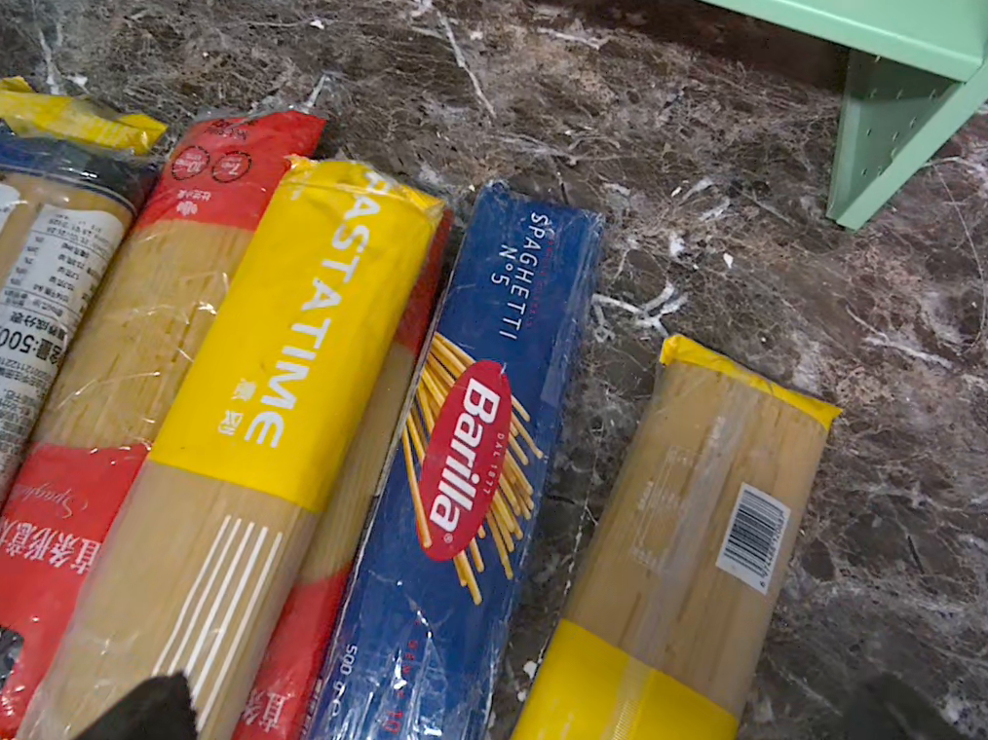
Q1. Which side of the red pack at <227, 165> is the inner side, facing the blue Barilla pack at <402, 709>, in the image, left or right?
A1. right

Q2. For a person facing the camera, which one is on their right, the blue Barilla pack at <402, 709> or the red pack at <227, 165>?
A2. the red pack

